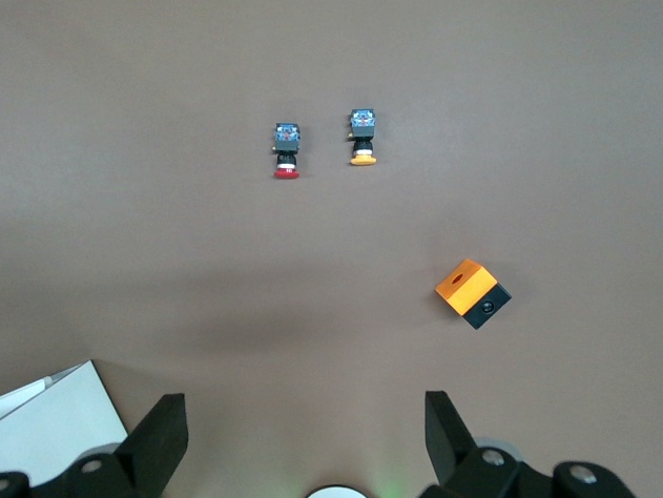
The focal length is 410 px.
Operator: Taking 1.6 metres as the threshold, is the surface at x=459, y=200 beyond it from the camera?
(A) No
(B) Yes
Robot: (A) No
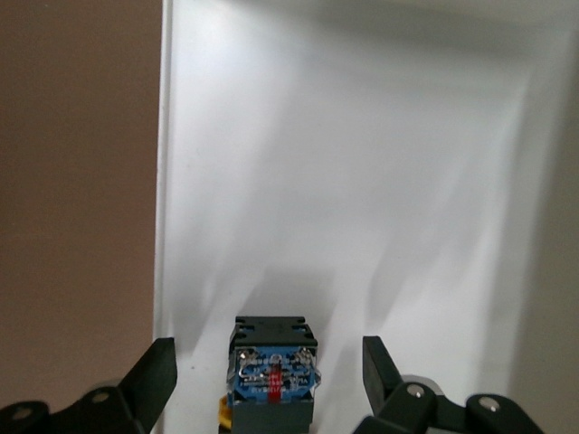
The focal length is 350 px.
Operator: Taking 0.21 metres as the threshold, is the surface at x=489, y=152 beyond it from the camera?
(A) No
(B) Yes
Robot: (A) No
